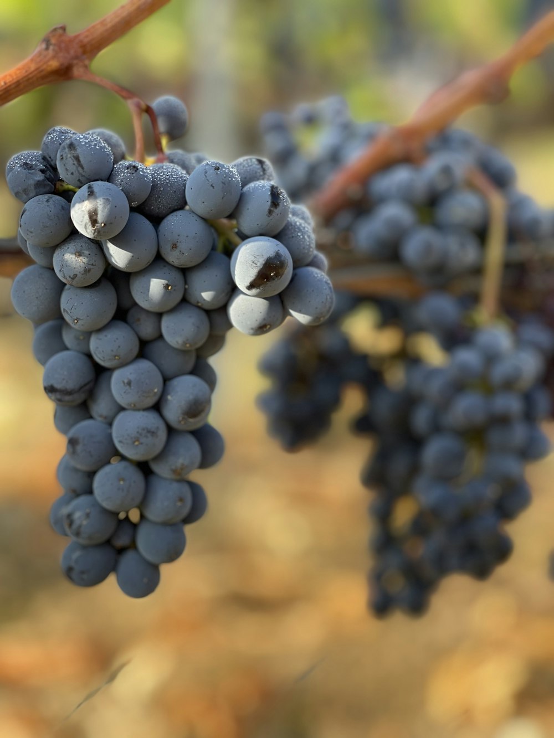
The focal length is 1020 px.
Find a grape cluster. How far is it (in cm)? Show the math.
Location: (146, 325)
Opposite edges: (121, 587), (176, 100)
Apparent size = sqrt((176 - 121)**2 + (587 - 100)**2) = 490 px
Physical size ~ 12.8 cm
Distance from the camera = focal length * physical size / apparent size = 1020 * 12.8 / 490 = 26.6 cm
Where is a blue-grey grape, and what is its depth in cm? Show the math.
Location: (132, 245)
Opposite edges: (115, 267), (150, 222)
Apparent size = sqrt((150 - 115)**2 + (267 - 222)**2) = 57 px
Physical size ~ 1.4 cm
Distance from the camera = focal length * physical size / apparent size = 1020 * 1.4 / 57 = 25.1 cm
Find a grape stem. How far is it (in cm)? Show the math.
Location: (492, 244)
Opposite edges: (482, 172), (493, 319)
Apparent size = sqrt((493 - 482)**2 + (319 - 172)**2) = 147 px
Physical size ~ 6.2 cm
Distance from the camera = focal length * physical size / apparent size = 1020 * 6.2 / 147 = 43.0 cm
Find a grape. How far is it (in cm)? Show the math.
Location: (261, 267)
Opposite edges: (232, 256), (290, 277)
Apparent size = sqrt((290 - 232)**2 + (277 - 256)**2) = 62 px
Physical size ~ 1.5 cm
Distance from the camera = focal length * physical size / apparent size = 1020 * 1.5 / 62 = 24.7 cm
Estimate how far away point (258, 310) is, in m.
0.257
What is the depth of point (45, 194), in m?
0.253
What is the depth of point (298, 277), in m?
0.261
